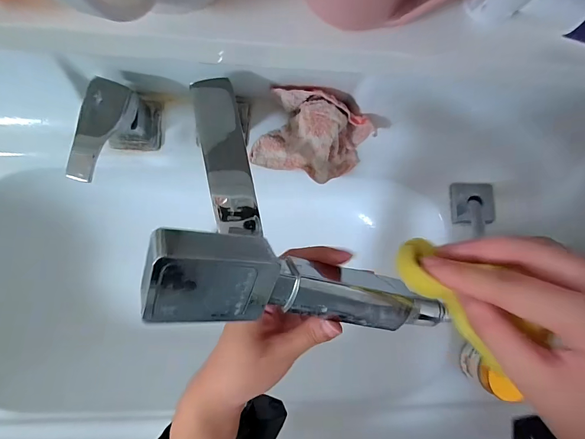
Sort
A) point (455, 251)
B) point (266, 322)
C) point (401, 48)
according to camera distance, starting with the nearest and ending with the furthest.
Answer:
point (455, 251) → point (266, 322) → point (401, 48)

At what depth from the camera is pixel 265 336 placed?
0.707 ft

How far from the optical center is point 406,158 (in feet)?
1.506

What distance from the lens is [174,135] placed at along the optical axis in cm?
42.4

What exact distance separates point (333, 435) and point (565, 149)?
470 mm

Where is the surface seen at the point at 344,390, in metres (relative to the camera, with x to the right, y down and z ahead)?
(0.069, 0.226, 0.435)

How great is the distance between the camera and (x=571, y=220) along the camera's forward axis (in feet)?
1.425

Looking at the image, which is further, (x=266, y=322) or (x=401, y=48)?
(x=401, y=48)

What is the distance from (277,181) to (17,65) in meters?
0.392

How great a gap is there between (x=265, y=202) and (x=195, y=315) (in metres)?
0.338

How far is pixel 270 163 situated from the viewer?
43.4 centimetres

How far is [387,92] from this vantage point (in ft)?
1.429

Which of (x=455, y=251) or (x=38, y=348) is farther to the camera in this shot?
(x=38, y=348)

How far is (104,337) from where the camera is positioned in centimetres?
55.6

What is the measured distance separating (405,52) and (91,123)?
1.207 ft

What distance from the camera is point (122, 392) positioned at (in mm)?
550

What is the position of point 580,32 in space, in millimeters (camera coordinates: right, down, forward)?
(146, -94, 166)

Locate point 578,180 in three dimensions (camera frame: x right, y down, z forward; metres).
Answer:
(0.371, -0.050, 0.426)

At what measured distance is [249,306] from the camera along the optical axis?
182 millimetres

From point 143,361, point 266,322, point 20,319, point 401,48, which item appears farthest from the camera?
point 143,361

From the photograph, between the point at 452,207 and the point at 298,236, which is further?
the point at 298,236

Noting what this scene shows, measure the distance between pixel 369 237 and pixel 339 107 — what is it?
0.206m

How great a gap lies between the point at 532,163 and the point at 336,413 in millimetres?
418
